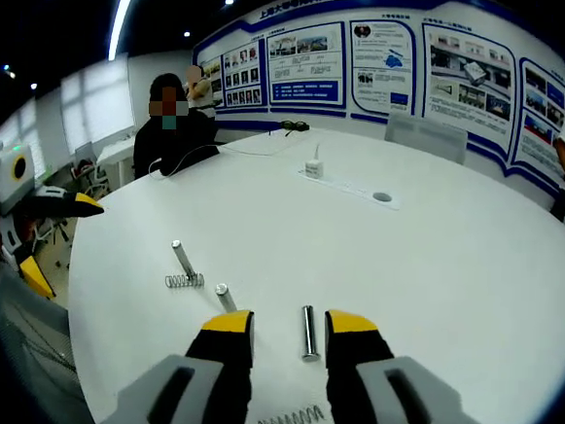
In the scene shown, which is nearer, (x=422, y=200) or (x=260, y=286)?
(x=260, y=286)

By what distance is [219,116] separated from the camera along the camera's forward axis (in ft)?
12.058

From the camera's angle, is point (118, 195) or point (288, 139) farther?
point (288, 139)

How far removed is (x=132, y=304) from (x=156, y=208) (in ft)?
0.866

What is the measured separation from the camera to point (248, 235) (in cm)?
31.2

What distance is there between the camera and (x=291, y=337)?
0.563 feet

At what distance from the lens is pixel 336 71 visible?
1803 millimetres

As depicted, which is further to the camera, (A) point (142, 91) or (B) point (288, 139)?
(A) point (142, 91)

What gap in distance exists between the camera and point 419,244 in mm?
264

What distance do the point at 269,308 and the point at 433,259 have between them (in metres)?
0.239

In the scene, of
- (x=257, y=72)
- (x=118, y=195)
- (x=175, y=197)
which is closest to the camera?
(x=175, y=197)

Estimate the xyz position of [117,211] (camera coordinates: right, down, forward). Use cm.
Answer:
(-44.1, -0.4, 41.3)

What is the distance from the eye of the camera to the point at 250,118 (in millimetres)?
3107

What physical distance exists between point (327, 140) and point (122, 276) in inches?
32.72

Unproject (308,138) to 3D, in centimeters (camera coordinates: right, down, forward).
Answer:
(11.3, -32.2, 85.0)

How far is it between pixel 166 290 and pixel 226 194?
25.7cm

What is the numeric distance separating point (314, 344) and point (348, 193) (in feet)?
1.052

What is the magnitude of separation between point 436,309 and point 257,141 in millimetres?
838

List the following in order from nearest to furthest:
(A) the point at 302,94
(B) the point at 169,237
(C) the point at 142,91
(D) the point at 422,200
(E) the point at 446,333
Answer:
1. (E) the point at 446,333
2. (B) the point at 169,237
3. (D) the point at 422,200
4. (A) the point at 302,94
5. (C) the point at 142,91

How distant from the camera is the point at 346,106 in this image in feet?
6.451

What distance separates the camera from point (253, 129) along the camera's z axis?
3.212 metres

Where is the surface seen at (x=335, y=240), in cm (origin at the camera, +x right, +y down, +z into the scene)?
(7.8, 4.2, 29.0)

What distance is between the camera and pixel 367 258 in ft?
0.835
